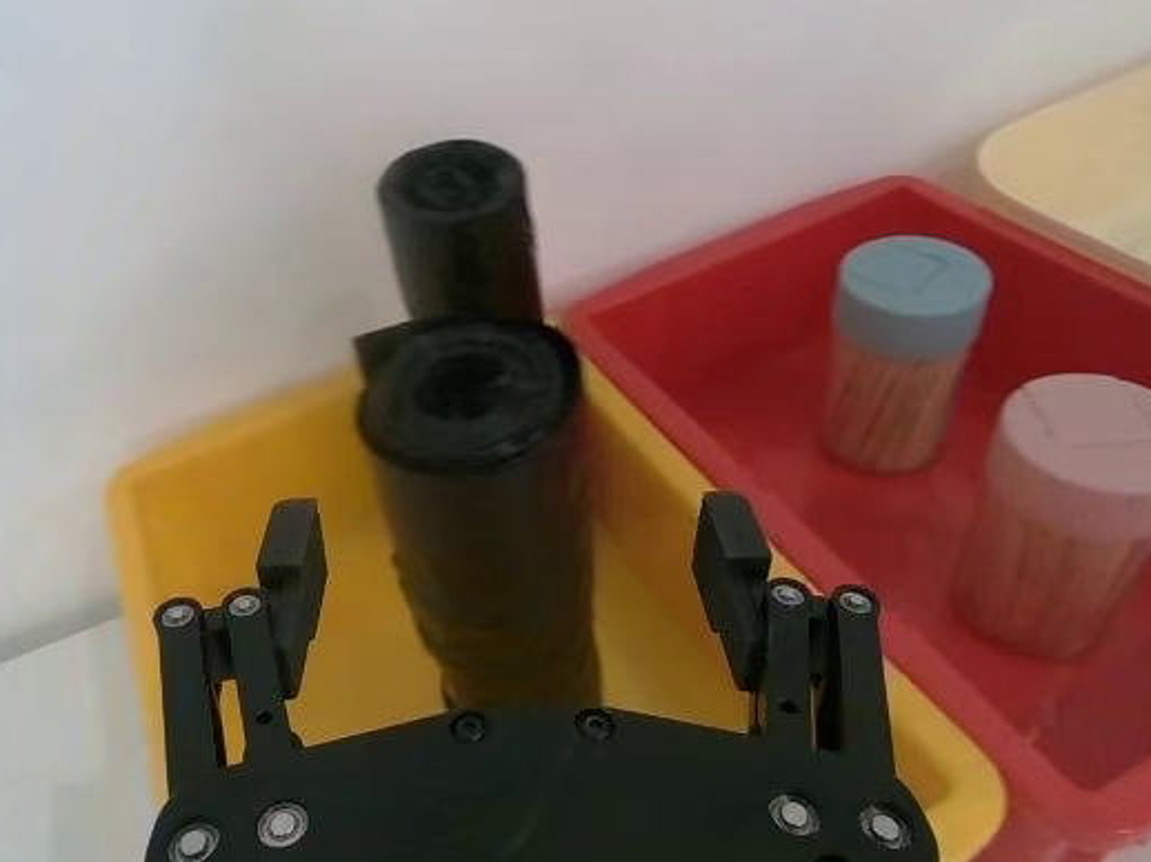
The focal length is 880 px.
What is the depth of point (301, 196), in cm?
29.5
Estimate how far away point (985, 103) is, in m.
0.404
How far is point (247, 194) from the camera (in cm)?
28.7
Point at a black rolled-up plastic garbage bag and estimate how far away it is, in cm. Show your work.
Location: (472, 403)
Edges: (386, 520), (588, 508)
Apparent size = √((588 − 386)² + (520 − 508)²) = 202 px
Physical size ≈ 4.3 cm
Depth = focal length × physical size / apparent size = 880 × 4.3 / 202 = 18.7 cm
